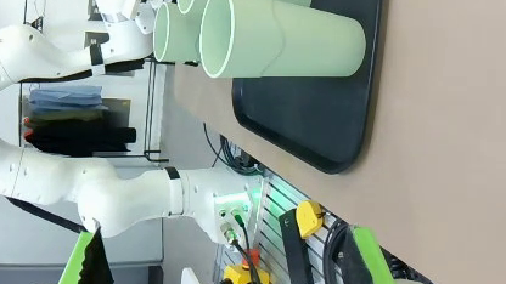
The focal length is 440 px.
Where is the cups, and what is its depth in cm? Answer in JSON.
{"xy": [281, 39], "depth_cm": 39.9}
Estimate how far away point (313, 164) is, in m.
0.512
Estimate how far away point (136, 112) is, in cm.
436.4
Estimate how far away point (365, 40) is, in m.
0.444
